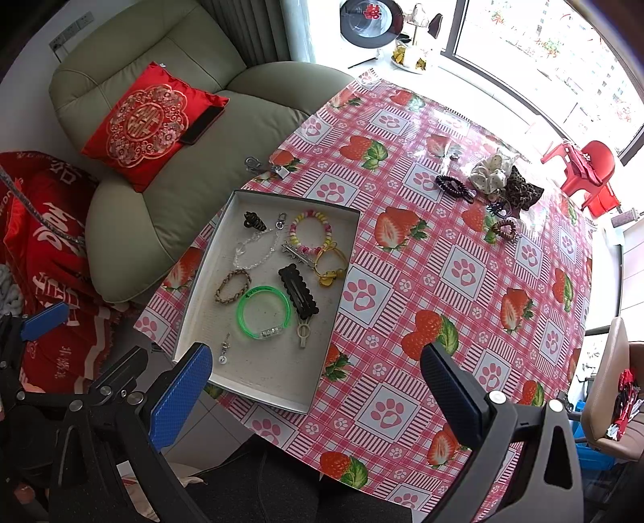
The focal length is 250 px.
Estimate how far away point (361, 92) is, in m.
0.481
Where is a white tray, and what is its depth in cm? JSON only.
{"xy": [276, 373], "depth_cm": 32.3}
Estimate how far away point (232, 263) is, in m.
0.373
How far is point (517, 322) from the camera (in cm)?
31.4
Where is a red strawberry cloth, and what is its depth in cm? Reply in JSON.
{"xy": [428, 274], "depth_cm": 35.2}
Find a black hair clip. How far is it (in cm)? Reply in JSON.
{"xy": [298, 291], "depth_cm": 34.7}
